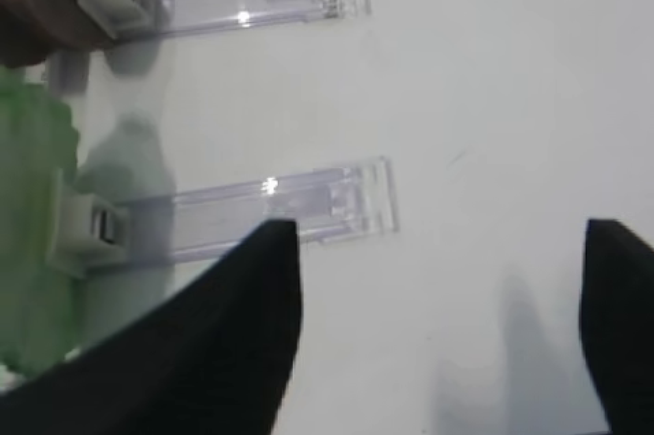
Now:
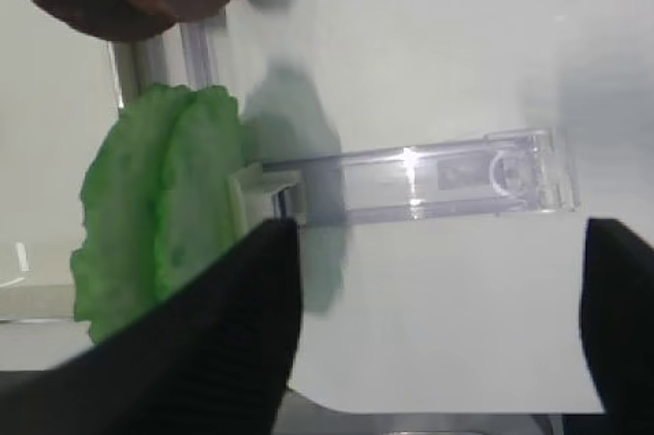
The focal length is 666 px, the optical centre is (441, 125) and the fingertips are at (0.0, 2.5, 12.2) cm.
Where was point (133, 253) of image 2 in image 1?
out of view
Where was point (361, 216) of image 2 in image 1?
[184, 255]
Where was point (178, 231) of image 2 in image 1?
out of view
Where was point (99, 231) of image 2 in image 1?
out of view
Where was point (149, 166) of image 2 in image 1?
out of view
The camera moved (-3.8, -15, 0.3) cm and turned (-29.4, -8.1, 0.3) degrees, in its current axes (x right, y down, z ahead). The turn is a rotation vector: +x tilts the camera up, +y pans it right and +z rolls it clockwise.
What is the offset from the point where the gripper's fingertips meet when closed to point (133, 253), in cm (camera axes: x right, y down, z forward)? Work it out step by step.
In image 1: out of view, so can't triangulate
Depth ≈ 21.7 cm
Right of the camera ≈ -9.9 cm
Down from the camera ≈ 4.1 cm
From the fingertips = (right, down, depth) - fingertips = (-9.9, 4.1, 21.7) - (0.0, 2.5, 12.2) = (-9.9, 1.6, 9.5) cm
Would the fingertips close on that exact spot? no
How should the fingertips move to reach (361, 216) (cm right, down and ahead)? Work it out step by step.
In image 1: (184, 255)
Lens distortion: small
Without the rotation = (184, 255) rotated by (29.4, 8.1, -0.3) degrees = (282, -94)
Disparity in y = -94 - 216 = -310 px
Pixels from centre = -94 - 125 = -219 px
Depth = (focal length × move down - pixels from centre × move ahead) / disparity = (666 × (-15) - (-219) × 0.3) / (-310) = (-9990 - (-65.7)) / (-310) = -9924.3 / (-310) = 32.0 cm
Right of the camera = (x - centre x) × depth / focal length = (361 - 441) × 32.0 / 666 = -3.8 cm
Down from the camera = (y - centre y) × depth / focal length = (216 - 125) × 32.0 / 666 = 4.4 cm
From the fingertips = (right, down, depth) - fingertips = (-3.8, 4.4, 32.0) - (0.0, 2.5, 12.2) = (-3.8, 1.9, 19.8) cm
Would the fingertips close on that exact spot? no
